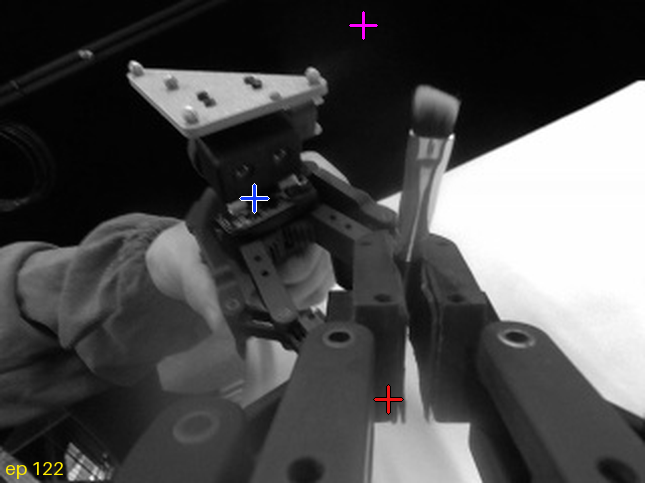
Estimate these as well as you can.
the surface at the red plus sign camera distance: 80 mm
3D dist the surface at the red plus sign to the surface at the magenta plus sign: 767 mm
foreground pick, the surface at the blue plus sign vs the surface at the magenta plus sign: the surface at the blue plus sign
